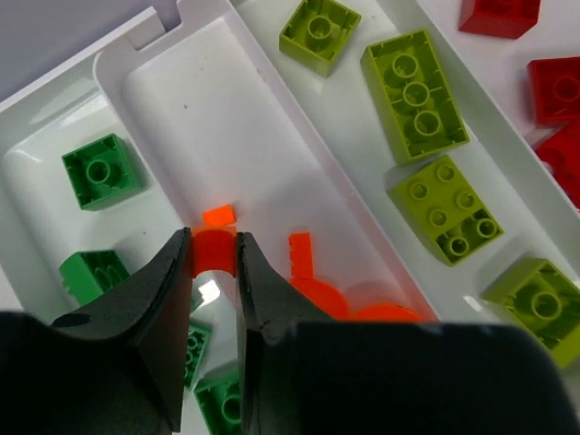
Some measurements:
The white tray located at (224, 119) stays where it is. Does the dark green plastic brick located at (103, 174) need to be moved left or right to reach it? right
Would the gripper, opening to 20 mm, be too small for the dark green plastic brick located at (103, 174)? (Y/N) Y
